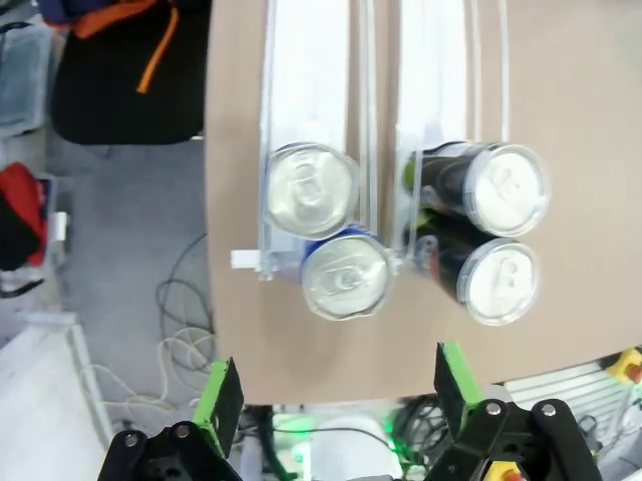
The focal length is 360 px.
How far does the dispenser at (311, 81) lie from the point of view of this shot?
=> 0.296 m
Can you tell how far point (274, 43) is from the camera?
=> 0.284 m
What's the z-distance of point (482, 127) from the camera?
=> 0.325 m
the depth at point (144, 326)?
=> 1.313 m
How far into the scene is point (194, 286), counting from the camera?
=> 1.292 m
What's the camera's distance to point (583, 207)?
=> 0.360 m
